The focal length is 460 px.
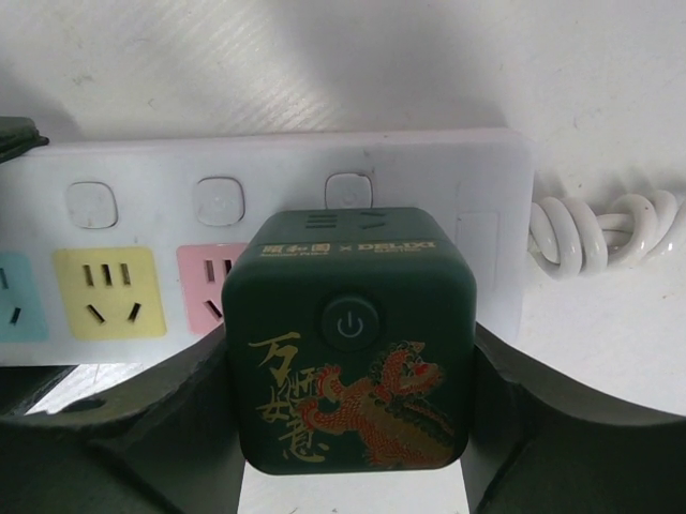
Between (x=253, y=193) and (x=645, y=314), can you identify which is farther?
(x=645, y=314)

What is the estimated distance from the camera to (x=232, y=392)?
10.3 centimetres

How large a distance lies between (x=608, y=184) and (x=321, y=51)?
0.116 m

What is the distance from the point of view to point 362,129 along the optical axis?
163mm

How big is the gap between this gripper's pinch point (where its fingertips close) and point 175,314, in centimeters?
5.7

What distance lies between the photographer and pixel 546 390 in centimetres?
7.9

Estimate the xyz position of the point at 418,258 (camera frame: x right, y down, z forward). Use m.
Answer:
(0.015, 0.000, 0.094)

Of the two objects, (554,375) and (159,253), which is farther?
(159,253)

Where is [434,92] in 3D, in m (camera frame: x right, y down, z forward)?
(0.031, -0.057, 0.158)

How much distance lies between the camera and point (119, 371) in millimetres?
181

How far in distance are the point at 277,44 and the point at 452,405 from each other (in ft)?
0.414

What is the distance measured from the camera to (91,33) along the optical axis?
0.154m

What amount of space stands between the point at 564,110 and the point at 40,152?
17.1cm

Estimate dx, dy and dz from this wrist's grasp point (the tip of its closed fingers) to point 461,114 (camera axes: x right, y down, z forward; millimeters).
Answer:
(40, -68, 11)

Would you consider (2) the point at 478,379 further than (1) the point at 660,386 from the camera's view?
No

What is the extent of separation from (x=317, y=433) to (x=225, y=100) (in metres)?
0.116

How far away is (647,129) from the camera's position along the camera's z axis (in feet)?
0.535

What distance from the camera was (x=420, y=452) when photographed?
0.342 feet

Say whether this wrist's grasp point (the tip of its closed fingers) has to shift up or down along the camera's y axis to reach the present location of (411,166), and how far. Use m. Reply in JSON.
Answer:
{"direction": "up", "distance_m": 0.045}

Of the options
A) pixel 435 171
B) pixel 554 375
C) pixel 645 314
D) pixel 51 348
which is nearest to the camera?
pixel 554 375

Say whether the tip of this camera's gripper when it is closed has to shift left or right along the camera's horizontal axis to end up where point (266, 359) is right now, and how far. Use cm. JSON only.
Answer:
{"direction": "left", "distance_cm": 1.8}

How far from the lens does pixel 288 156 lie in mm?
136

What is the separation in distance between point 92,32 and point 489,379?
16.2 cm

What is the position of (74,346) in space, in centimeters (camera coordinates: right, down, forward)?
(-9.2, 3.0, 15.7)

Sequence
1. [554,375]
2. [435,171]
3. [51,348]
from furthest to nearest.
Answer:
1. [51,348]
2. [435,171]
3. [554,375]

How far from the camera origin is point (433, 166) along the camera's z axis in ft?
0.449
